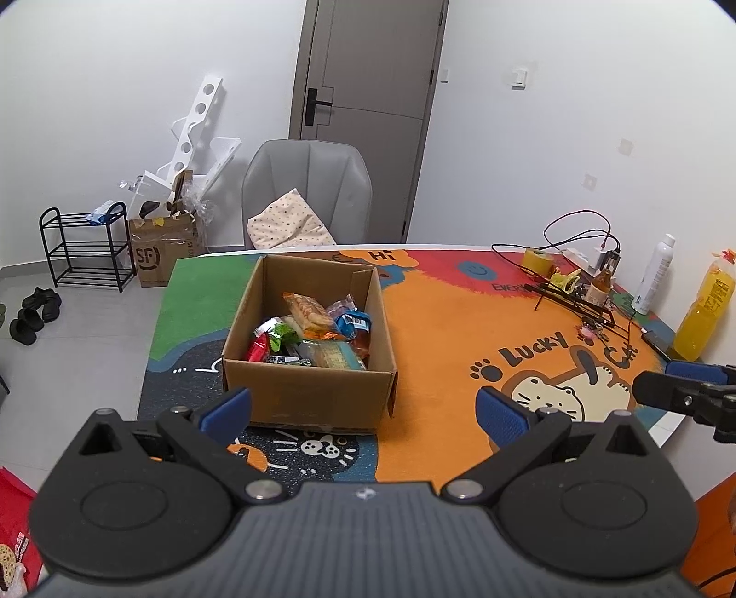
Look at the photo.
**Distance from the point at (175, 129) to the point at (317, 134)?
[a] 1.82 m
[b] 0.41 m
[c] 0.86 m**
[c] 0.86 m

**the depth at the point at (99, 243)?
[a] 1.74 m
[b] 1.16 m**
[a] 1.74 m

**Could you estimate how much farther the point at (546, 61) is from the camera than the point at (216, 292)?
[a] 0.68 m
[b] 0.46 m
[c] 0.32 m
[d] 0.98 m**
[b] 0.46 m

**Along the viewing direction, how far away is the point at (317, 134)?
[a] 1.07 m
[b] 0.60 m
[c] 3.37 m
[d] 1.90 m**
[d] 1.90 m

**Let me check the distance from the point at (496, 124) to the point at (116, 80).
[a] 1.11 m
[b] 2.14 m
[c] 4.11 m
[d] 7.91 m**
[b] 2.14 m

**What's the camera depth reading for the point at (116, 80)?
[a] 0.78 m
[b] 1.25 m
[c] 0.49 m
[d] 0.31 m**
[b] 1.25 m

